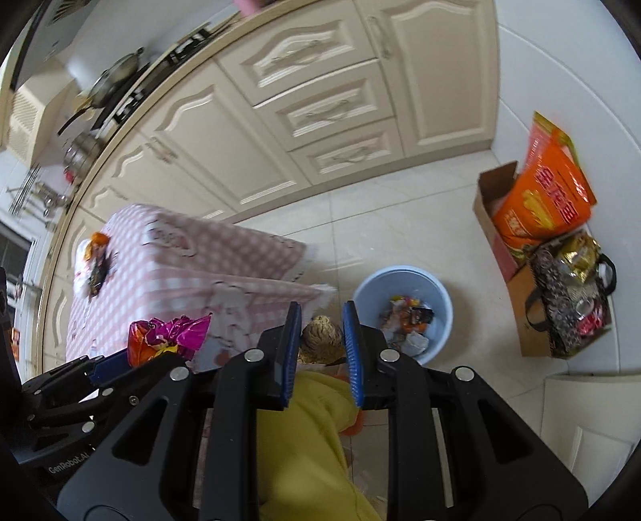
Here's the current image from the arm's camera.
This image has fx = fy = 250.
Point to the blue bin, then give the depth in centimetres. Answer in JSON.
=> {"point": [403, 289], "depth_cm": 68.5}
What's the camera's distance to the surface at (331, 208), in centimetres? Answer in JSON.
=> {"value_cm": 104.9}
Need depth of the cabinets at (321, 108) from the camera. Answer in centimetres. Answer in JSON.
=> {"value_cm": 69.2}
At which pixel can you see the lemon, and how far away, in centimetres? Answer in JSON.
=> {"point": null, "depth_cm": null}
If you stretched a string from the surface at (454, 201) straight to the surface at (454, 147), how long would it be, in centimetres? Answer in JSON.
=> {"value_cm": 23.0}
